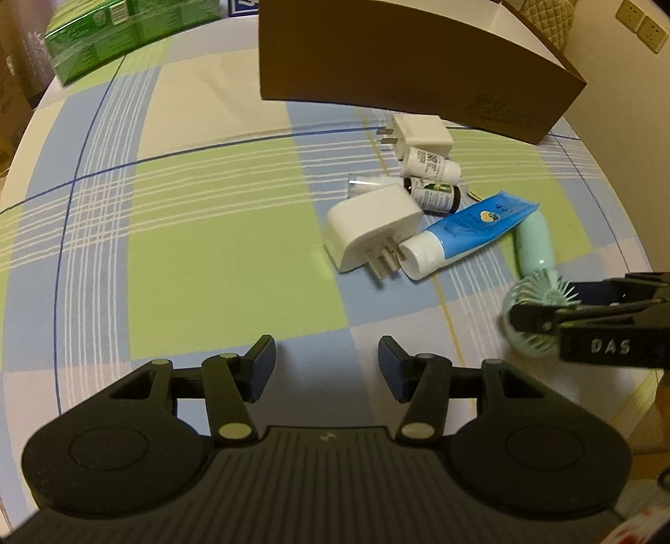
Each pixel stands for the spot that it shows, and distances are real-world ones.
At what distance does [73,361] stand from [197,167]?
18.4cm

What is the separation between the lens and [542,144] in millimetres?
316

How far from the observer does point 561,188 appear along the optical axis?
0.29 metres

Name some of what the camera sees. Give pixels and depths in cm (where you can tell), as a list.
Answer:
- smaller white charger (418,136): 24.6 cm
- large white plug adapter (372,223): 17.7 cm
- brown cardboard box (411,70): 24.1 cm
- green carton (122,33)
- dark small bottle (435,196): 22.4 cm
- white bottle (431,163): 23.3 cm

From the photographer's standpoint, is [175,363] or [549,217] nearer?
[175,363]

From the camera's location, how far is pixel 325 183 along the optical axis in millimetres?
243

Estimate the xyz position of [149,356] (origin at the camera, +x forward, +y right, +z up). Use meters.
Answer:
(0.173, -0.116, -0.059)

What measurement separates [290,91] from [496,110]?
8.61 inches

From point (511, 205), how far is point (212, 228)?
0.24m

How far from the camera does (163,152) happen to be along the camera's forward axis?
0.783 feet

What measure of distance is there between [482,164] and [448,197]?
99 millimetres

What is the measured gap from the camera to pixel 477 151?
0.29m

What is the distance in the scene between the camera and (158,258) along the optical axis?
0.660ft

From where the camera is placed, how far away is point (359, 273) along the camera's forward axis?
21.4 cm

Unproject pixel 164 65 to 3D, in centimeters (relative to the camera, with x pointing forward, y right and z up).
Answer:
(29.2, -20.4, 25.2)

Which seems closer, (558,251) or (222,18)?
(558,251)

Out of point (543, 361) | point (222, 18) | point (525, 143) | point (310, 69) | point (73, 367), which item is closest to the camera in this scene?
point (73, 367)

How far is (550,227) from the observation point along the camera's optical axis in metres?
0.26
